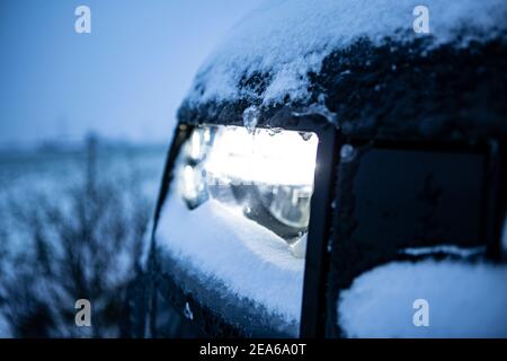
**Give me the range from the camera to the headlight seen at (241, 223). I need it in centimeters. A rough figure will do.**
45

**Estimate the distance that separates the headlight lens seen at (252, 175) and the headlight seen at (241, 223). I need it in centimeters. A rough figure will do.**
4

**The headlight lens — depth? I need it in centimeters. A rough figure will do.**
44

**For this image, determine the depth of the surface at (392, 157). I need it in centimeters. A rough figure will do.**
33

